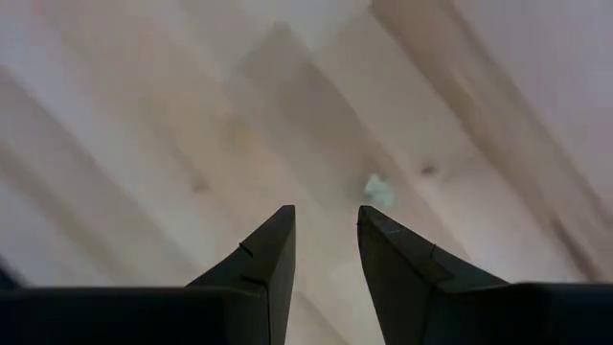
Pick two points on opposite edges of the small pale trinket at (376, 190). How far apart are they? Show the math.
True size ~ 1.7 cm
Edges: (367, 182), (393, 205)
Size in the image = sqrt((393 - 367)**2 + (205 - 182)**2) = 35 px
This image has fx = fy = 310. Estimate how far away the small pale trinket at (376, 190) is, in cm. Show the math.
Distance = focal length * true size / size in the image = 310 * 1.7 / 35 = 15.1 cm
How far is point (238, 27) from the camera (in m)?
0.14
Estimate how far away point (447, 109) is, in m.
0.14
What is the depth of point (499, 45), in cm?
12.3
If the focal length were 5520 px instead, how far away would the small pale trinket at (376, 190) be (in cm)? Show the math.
Distance = focal length * true size / size in the image = 5520 * 1.7 / 35 = 268.1 cm
